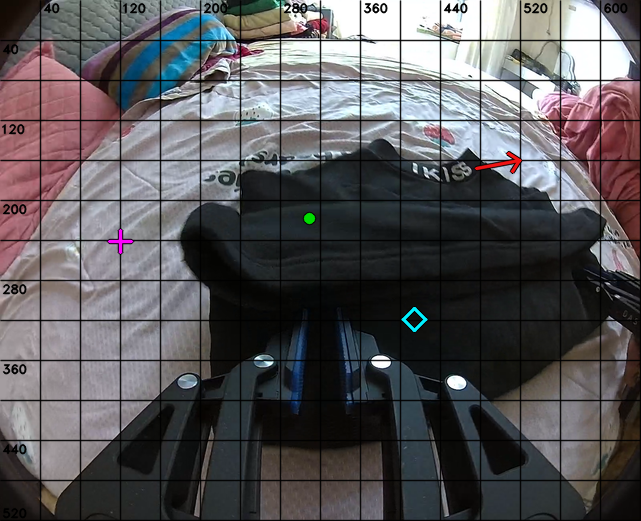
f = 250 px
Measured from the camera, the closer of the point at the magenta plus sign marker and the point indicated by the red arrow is the point at the magenta plus sign marker.
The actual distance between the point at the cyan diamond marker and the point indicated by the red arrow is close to 41.9cm.
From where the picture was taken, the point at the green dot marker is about 13.6cm away.
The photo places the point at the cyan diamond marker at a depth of 12.4cm.
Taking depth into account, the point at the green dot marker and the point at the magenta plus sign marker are 19.1cm apart.
